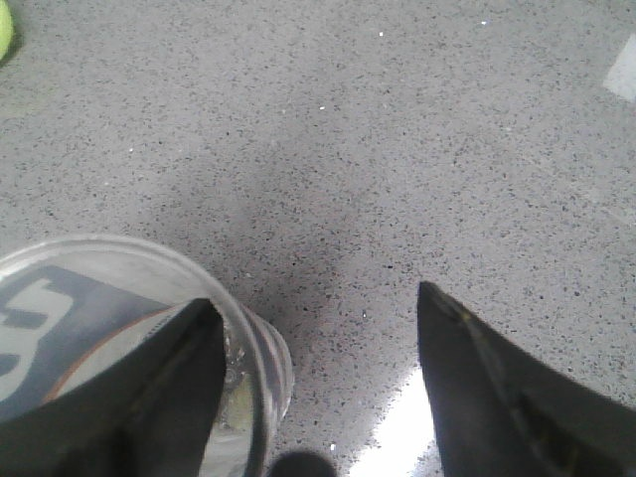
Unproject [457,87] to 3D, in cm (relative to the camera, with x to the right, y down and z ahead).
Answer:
(10.0, -9.2, 35.2)

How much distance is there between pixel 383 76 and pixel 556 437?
0.318 metres

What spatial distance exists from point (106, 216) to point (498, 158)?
0.880ft

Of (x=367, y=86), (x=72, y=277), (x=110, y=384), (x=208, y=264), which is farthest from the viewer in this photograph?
(x=367, y=86)

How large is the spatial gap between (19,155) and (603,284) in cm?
39.8

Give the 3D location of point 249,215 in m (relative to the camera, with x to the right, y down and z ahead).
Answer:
(-0.046, -0.001, 0.327)

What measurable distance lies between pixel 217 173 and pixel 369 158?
105 mm

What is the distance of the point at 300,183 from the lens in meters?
0.333

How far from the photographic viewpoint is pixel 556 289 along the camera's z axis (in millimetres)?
313

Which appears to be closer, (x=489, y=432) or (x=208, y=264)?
(x=489, y=432)

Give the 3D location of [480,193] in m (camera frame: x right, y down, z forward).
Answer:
(0.109, -0.016, 0.331)

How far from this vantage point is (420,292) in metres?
0.123

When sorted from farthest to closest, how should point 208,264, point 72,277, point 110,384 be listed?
point 208,264
point 72,277
point 110,384

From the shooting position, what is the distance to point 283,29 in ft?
1.198

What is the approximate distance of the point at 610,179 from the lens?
0.333 meters

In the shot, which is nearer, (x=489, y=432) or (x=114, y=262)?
(x=489, y=432)

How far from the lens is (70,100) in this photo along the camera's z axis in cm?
34.9

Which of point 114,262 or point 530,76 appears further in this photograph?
point 530,76

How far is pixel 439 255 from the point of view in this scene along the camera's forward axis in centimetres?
31.9

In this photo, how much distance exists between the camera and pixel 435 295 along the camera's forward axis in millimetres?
114

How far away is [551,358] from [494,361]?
9.96 inches

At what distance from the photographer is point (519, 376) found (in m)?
0.079

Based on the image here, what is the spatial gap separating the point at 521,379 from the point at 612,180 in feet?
1.015
